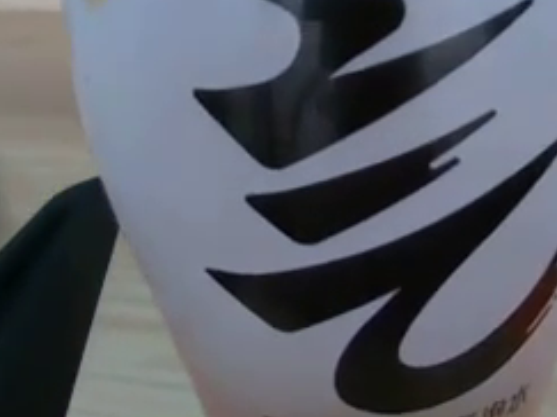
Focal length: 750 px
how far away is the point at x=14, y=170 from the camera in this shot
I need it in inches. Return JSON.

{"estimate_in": 14.3}

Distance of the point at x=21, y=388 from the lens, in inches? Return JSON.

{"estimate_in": 3.6}

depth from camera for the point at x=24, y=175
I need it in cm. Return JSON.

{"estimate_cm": 36.0}

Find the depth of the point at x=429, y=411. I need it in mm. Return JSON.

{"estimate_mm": 84}

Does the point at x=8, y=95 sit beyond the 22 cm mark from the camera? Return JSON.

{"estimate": true}

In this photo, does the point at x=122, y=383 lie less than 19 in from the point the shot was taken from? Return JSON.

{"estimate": true}

